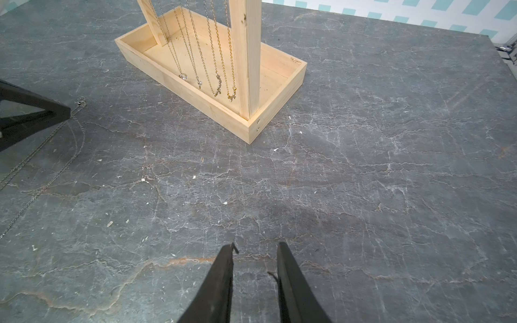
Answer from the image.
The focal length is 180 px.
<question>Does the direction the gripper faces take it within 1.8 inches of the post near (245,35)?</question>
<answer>no</answer>
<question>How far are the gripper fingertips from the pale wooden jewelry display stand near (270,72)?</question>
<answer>approx. 11.9 inches</answer>
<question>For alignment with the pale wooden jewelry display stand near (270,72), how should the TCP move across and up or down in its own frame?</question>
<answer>1.0 inches right, 2.7 inches up</answer>
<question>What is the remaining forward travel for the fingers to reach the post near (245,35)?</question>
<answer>approx. 4.9 inches</answer>
